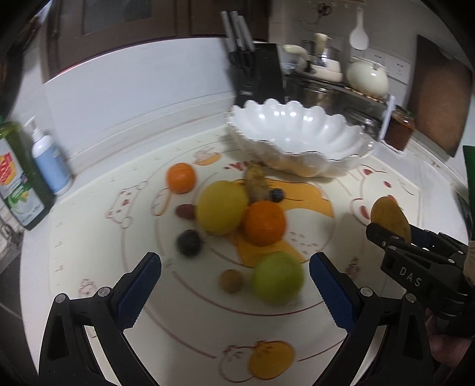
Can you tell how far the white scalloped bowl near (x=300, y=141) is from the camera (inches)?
~15 in
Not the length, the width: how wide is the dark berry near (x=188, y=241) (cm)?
~3 cm
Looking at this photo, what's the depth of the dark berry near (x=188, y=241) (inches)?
~7 in
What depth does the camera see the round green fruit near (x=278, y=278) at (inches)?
~5 in
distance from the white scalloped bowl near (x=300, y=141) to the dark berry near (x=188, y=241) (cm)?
~33 cm
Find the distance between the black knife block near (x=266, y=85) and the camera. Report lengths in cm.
~44 cm
